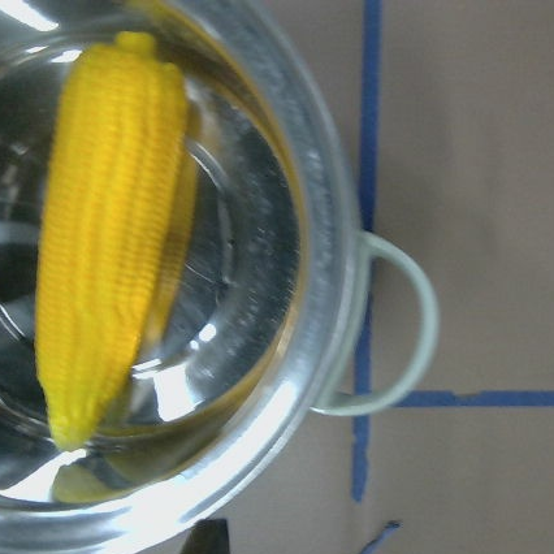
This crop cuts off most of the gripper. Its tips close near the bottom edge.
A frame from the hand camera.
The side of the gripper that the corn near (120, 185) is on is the left.
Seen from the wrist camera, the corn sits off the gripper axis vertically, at 10.1 centimetres up.
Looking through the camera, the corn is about 24.8 centimetres away.
